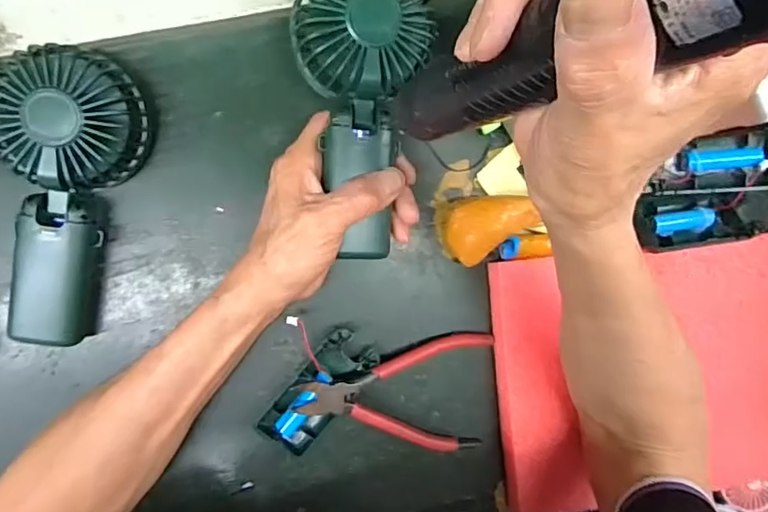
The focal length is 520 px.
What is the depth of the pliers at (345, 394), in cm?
37.5
